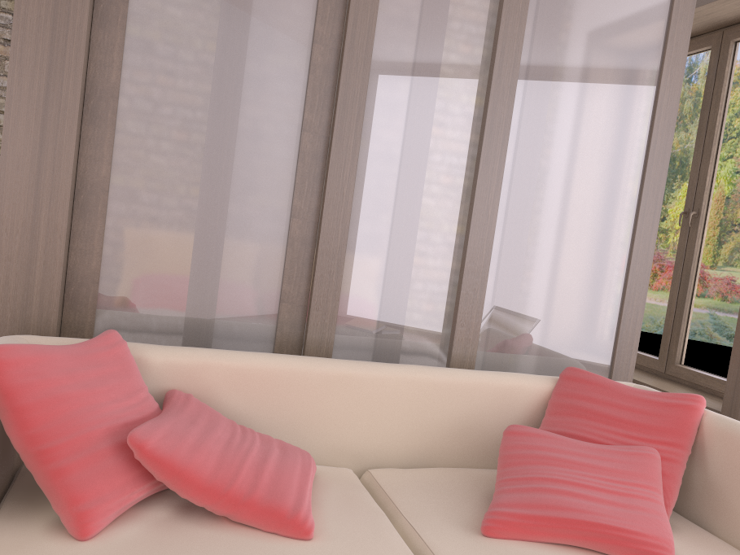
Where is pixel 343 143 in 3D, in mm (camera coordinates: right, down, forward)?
(-92, -462, 2505)

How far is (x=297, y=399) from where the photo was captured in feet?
7.37

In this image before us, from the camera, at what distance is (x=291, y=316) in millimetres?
2561

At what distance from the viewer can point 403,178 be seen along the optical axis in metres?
2.59

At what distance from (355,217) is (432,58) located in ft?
2.06

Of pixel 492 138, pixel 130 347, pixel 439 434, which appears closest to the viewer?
pixel 130 347

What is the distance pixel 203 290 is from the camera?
2480 mm

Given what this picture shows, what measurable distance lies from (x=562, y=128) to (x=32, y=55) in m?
1.79

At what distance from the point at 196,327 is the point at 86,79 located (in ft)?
2.86

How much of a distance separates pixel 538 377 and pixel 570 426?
242 millimetres

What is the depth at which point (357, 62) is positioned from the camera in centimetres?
249

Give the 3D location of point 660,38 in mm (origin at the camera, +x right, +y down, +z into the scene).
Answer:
(1114, -915, 2768)

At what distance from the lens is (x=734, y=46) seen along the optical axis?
4.48 m

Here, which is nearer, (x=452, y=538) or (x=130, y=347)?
(x=452, y=538)

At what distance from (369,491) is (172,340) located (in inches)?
33.2

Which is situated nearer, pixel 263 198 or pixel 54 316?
pixel 54 316

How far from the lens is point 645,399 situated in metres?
2.32

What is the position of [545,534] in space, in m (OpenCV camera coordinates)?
(0.45, 0.66, 1.83)

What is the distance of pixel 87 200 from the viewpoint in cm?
234

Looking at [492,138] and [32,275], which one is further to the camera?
[492,138]

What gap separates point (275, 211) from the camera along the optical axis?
2.52m

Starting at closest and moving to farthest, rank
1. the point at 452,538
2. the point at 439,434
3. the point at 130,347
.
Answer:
the point at 452,538, the point at 130,347, the point at 439,434

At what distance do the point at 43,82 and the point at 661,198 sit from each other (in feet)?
7.32
